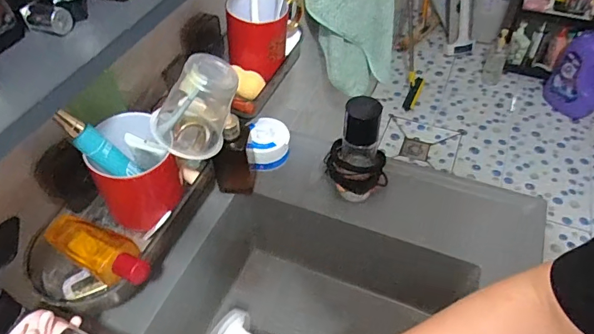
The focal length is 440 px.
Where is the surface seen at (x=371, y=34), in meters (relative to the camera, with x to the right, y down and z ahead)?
(0.158, -0.282, 0.939)

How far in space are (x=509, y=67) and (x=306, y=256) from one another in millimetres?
1543

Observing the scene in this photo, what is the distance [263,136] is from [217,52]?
15.4 cm

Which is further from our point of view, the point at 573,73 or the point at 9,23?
the point at 573,73

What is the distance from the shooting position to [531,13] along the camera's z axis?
1.744 metres

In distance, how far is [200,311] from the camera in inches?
23.84

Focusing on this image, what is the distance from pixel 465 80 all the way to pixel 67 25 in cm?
176.1

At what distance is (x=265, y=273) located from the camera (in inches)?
24.96

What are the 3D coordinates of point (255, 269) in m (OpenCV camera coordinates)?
(-0.061, 0.148, 0.637)

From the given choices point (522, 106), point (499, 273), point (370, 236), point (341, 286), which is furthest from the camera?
point (522, 106)

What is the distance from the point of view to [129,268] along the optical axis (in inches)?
14.65

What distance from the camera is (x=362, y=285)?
60.5 centimetres

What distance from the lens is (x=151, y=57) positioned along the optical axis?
618 millimetres

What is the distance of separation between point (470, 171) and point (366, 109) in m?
1.219

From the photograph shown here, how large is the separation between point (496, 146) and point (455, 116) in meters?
0.197

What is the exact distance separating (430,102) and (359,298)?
1.331 meters

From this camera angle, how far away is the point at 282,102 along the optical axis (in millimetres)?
1736

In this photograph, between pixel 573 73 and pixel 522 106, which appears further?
pixel 522 106

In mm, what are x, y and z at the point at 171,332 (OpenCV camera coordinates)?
(-165, 217, 579)

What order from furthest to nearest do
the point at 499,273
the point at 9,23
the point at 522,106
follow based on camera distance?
the point at 522,106 > the point at 499,273 > the point at 9,23

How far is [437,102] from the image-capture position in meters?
1.773

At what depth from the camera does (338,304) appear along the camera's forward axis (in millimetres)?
601

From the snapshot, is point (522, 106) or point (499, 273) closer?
point (499, 273)
